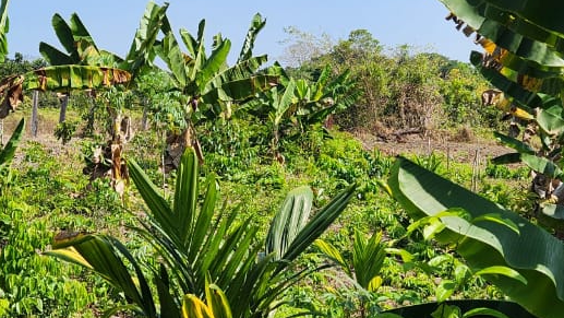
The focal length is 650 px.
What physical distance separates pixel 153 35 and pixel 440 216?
1024 cm

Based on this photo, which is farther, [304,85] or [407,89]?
[407,89]

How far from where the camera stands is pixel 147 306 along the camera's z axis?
10.2ft

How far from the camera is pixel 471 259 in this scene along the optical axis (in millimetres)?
2767

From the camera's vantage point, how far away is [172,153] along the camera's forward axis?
1378 centimetres

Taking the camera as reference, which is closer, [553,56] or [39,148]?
[553,56]

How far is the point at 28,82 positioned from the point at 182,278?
769 cm

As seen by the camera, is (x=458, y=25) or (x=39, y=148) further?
(x=39, y=148)

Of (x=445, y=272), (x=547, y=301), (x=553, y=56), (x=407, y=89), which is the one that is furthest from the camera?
(x=407, y=89)

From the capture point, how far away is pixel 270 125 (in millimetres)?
17122

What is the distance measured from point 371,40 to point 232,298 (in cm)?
2980

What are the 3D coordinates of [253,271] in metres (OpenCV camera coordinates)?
(-0.14, 0.52, 3.10)

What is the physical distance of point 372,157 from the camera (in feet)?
55.2

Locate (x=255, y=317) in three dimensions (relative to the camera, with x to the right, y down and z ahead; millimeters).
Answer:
(-132, 753, 3174)

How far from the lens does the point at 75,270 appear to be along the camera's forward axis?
721cm

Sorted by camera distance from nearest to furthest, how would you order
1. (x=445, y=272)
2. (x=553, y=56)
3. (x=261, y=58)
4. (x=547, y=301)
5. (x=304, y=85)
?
1. (x=547, y=301)
2. (x=553, y=56)
3. (x=445, y=272)
4. (x=261, y=58)
5. (x=304, y=85)

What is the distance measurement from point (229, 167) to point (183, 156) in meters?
11.2

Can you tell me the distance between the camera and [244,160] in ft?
49.6

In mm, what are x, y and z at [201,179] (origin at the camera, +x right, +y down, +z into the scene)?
(-451, 110, 3588)

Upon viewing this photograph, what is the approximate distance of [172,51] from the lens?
44.5 ft

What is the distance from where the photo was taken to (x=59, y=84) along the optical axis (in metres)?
10.3

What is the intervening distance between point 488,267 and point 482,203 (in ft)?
1.01

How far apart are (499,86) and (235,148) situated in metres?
8.98
